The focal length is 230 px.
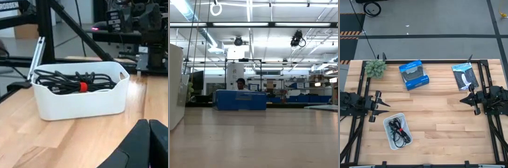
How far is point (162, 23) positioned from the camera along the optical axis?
2.038ft

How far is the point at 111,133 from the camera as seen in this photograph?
428 millimetres

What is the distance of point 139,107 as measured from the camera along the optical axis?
513mm

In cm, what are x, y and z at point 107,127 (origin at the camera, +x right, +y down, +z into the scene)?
(4.8, 8.6, 44.7)

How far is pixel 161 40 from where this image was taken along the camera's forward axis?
66.9 centimetres

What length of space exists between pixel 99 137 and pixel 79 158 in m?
0.064

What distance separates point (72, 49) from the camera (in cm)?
357.2

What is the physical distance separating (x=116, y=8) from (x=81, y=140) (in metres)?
0.348

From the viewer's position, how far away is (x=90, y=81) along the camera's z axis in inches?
20.76

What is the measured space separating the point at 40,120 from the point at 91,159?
16.4cm

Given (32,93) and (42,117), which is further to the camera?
(32,93)

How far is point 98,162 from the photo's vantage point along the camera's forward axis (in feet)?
1.182

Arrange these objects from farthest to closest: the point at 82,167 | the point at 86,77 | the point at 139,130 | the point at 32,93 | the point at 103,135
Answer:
the point at 32,93 → the point at 86,77 → the point at 103,135 → the point at 82,167 → the point at 139,130

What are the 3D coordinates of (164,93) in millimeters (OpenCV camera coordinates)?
(213, 24, 577)

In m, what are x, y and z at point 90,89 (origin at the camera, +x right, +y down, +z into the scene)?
(0.016, 0.013, 0.514)

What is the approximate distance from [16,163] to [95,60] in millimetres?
584

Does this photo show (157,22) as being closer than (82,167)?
No

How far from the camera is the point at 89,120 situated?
0.477 meters

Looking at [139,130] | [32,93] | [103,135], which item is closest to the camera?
[139,130]

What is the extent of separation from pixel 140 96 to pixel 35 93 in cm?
25.8

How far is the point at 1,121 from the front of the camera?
50.0cm

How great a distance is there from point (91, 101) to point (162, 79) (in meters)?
0.296
